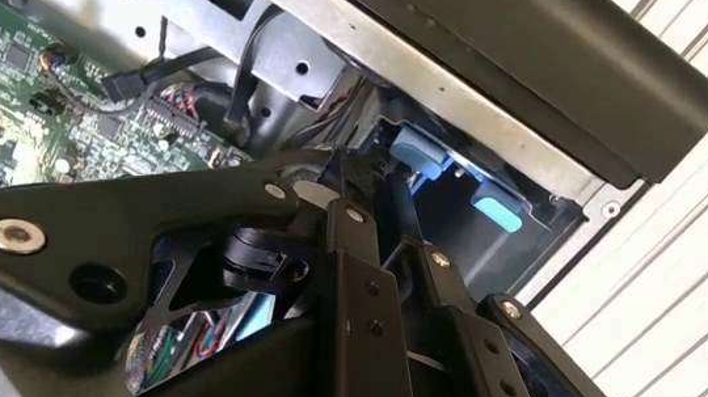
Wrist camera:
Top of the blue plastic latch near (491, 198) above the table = 157 mm
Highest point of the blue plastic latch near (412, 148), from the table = 155 mm
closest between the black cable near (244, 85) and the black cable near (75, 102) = The black cable near (244, 85)
